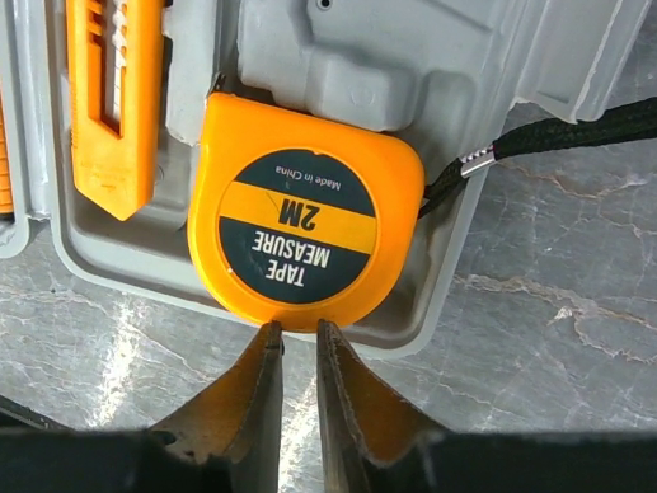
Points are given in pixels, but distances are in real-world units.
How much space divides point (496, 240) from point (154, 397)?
0.148 metres

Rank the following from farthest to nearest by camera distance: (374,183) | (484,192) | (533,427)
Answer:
1. (533,427)
2. (484,192)
3. (374,183)

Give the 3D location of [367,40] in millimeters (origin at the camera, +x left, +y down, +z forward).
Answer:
(-10, -52, 142)

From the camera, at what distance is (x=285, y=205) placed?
0.435ft

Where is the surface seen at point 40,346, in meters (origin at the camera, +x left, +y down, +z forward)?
(0.120, 0.042, 0.222)

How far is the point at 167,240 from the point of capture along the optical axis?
17.2cm

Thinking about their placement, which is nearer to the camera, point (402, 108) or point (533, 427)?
point (402, 108)

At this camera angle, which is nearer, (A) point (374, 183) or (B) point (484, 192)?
(A) point (374, 183)

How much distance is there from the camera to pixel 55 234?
0.167 metres

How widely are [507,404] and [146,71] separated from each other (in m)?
0.158

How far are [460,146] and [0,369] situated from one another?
0.213 m

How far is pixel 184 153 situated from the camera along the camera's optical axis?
0.167m

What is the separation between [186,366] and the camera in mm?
212

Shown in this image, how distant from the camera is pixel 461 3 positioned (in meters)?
0.142

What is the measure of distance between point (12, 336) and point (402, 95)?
0.188 metres

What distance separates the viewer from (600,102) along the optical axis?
0.111m

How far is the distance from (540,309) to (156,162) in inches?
4.97

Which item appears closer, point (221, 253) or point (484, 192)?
point (221, 253)

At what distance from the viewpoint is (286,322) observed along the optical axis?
0.450ft

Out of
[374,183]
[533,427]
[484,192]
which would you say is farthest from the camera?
[533,427]

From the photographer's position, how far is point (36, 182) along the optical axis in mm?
163

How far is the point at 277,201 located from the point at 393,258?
31 mm

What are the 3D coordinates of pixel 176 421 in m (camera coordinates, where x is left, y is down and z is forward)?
(0.023, 0.026, 0.079)
